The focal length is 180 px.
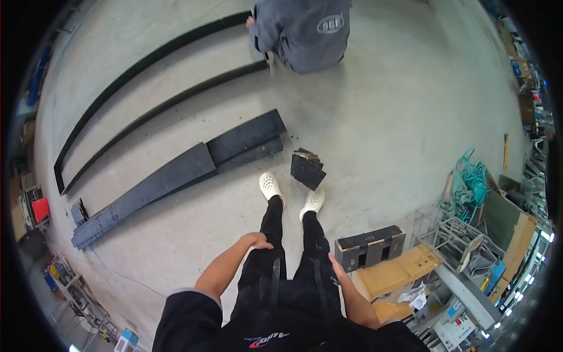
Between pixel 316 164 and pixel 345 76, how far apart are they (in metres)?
0.728

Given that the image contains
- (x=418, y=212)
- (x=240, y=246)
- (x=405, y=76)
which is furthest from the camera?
(x=418, y=212)

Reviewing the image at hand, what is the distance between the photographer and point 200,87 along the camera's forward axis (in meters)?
0.998

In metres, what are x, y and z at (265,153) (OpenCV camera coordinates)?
(-0.118, -0.159, 1.092)

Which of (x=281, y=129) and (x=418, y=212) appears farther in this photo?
(x=418, y=212)

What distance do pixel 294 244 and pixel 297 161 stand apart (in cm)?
60.6

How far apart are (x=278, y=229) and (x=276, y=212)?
129 millimetres

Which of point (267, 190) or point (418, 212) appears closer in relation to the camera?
point (267, 190)

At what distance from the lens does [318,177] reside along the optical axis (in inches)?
40.87

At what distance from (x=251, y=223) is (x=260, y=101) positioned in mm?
868

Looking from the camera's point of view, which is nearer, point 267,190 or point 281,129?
point 281,129

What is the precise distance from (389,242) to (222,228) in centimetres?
136.8

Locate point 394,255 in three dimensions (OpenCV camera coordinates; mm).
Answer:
(977, 675, 1282)

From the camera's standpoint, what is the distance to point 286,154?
3.857 ft

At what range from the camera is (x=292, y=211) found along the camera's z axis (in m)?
1.256

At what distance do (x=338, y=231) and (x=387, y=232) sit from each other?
0.425m

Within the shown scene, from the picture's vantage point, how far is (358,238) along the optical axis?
131.1 centimetres

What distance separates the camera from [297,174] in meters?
1.039

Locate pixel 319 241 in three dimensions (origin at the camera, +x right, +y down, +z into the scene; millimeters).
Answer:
(162, 292, 800)

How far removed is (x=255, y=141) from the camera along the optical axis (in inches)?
40.99

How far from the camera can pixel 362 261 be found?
1.272 metres

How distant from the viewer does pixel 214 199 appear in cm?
121.3

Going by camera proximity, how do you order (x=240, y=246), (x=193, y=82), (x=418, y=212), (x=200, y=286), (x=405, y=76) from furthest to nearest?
1. (x=418, y=212)
2. (x=405, y=76)
3. (x=193, y=82)
4. (x=240, y=246)
5. (x=200, y=286)
